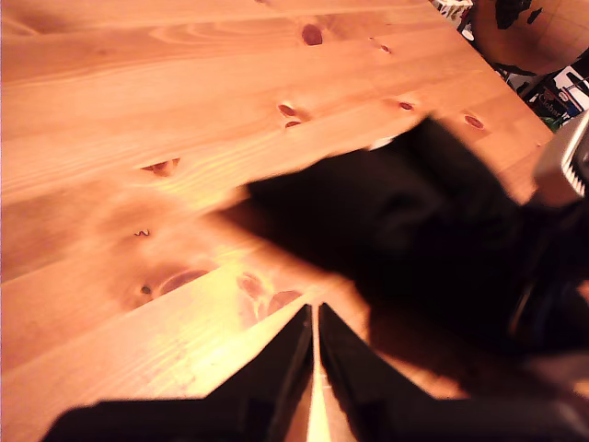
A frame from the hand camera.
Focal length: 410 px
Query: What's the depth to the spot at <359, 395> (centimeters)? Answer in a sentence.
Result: The estimated depth of the spot at <359, 395> from the camera is 7.9 cm.
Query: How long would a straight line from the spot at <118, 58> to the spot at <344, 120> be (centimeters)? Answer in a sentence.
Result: The distance from the spot at <118, 58> to the spot at <344, 120> is 21.5 cm.
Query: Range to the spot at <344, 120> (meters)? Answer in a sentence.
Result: Along the camera's viewing axis, the spot at <344, 120> is 0.431 m out.
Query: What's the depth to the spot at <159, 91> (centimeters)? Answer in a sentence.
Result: The distance between the lens and the spot at <159, 91> is 34.8 cm.
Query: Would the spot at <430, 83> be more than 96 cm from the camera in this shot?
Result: no
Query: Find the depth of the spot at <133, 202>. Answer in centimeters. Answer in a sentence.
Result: From the viewpoint of this photo, the spot at <133, 202> is 28.8 cm away.
